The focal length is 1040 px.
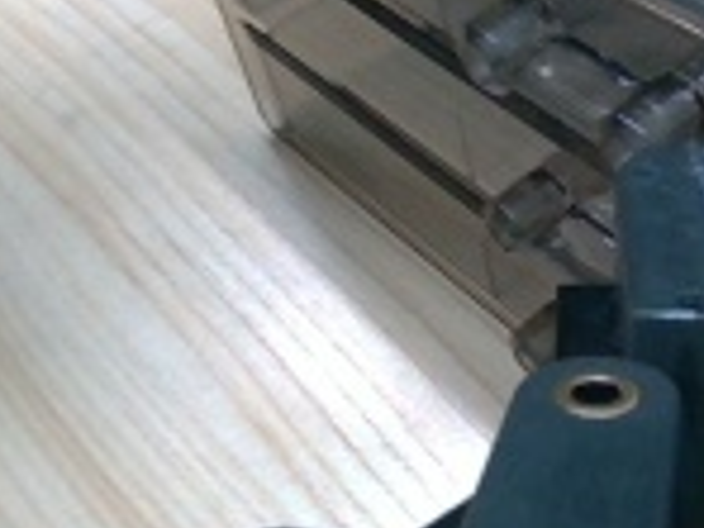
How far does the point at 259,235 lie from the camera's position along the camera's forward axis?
0.788ft

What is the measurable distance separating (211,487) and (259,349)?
0.029 m

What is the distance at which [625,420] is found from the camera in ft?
0.224

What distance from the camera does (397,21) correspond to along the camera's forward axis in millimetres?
165

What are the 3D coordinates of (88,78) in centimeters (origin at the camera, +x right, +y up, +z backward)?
(-6.6, 4.9, -28.9)

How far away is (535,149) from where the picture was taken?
0.151m

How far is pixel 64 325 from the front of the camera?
0.782 feet

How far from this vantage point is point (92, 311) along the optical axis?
9.40 inches

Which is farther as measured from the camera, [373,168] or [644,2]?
[373,168]

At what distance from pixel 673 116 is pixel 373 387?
0.119 m

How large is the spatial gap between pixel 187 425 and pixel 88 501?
0.021 metres

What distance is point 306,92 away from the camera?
0.221 m

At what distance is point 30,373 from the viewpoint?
232mm

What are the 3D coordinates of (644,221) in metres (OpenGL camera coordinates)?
(0.026, 0.004, -0.089)

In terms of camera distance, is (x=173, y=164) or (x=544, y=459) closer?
(x=544, y=459)

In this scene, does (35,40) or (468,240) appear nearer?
(468,240)

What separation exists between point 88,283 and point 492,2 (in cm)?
13.5

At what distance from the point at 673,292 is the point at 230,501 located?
137 mm

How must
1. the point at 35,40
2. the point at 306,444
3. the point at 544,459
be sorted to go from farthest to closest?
the point at 35,40, the point at 306,444, the point at 544,459

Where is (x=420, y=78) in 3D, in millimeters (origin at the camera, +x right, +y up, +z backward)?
(11, 30, -170)

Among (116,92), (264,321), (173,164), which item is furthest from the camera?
(116,92)

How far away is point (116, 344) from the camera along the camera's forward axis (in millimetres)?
231

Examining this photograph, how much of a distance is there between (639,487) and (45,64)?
26.3 centimetres
